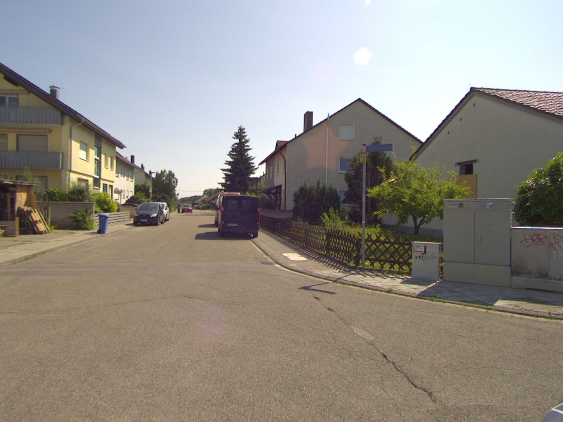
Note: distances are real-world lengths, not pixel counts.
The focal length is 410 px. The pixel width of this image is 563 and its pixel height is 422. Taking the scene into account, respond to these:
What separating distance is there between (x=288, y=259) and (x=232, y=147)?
54224 millimetres

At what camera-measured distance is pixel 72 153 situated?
86.8ft

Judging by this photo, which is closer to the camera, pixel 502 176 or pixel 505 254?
pixel 505 254

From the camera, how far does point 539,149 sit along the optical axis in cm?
1431

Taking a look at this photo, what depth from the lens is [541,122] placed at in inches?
560

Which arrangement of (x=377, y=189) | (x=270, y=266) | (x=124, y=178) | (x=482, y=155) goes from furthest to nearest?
(x=124, y=178)
(x=482, y=155)
(x=377, y=189)
(x=270, y=266)

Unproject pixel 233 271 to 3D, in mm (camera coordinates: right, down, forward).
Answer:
(-1061, 1290, 8946)

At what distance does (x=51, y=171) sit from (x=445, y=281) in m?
26.8

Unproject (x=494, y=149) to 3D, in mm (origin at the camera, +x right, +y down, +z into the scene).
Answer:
(7911, -2233, 16198)

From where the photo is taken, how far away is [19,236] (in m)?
16.1

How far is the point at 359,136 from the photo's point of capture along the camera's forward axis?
114 ft

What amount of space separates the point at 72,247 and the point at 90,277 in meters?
6.27

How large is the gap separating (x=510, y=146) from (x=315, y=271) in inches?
400

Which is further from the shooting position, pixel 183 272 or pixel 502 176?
pixel 502 176

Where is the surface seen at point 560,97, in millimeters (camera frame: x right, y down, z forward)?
(10368, -4096, 16431)

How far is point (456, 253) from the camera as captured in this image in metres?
8.43

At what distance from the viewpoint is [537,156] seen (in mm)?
14358

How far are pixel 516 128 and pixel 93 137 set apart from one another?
2845 cm

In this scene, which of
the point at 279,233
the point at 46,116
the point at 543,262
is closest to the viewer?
the point at 543,262

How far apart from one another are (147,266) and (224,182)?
178ft

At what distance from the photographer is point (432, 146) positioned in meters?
20.2

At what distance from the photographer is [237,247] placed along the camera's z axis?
14121 mm

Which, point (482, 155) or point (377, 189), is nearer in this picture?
point (377, 189)
